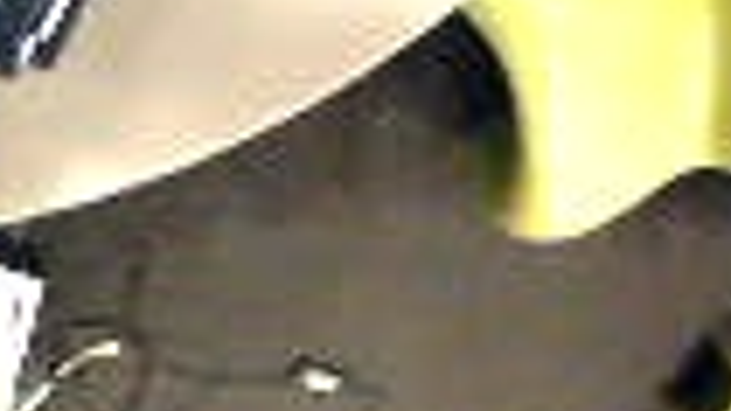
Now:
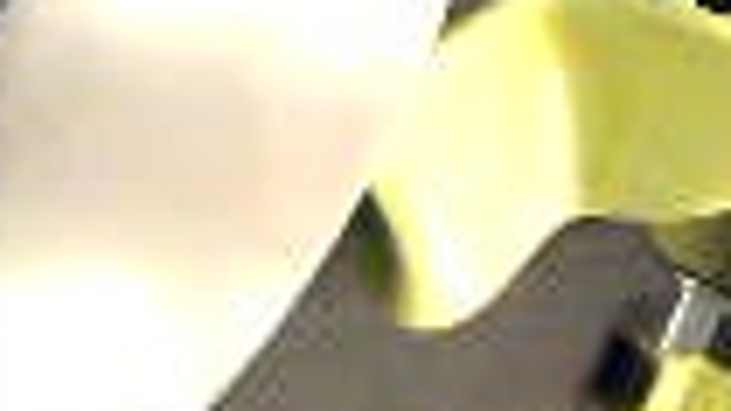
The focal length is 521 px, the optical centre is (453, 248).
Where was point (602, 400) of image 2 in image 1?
[678, 408]
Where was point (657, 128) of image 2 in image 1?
out of view
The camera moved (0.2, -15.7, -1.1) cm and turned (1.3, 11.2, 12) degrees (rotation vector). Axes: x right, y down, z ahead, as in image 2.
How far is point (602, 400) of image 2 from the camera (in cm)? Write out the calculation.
In image 1: (678, 408)
Lens distortion: too large to triangulate
Depth ≈ 274.9 cm
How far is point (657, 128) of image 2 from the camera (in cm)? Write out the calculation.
In image 1: out of view, so can't triangulate
Depth ≈ 87.7 cm
